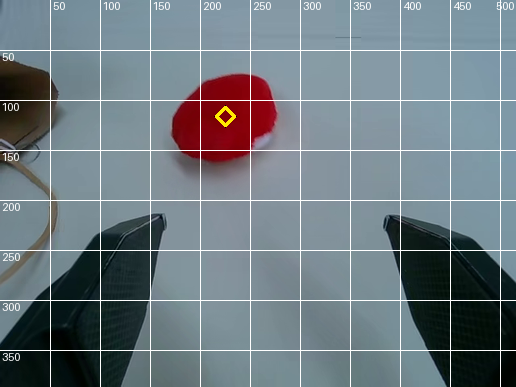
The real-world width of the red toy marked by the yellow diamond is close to 6.7 centimetres.
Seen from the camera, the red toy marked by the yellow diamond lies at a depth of 18.6 centimetres.
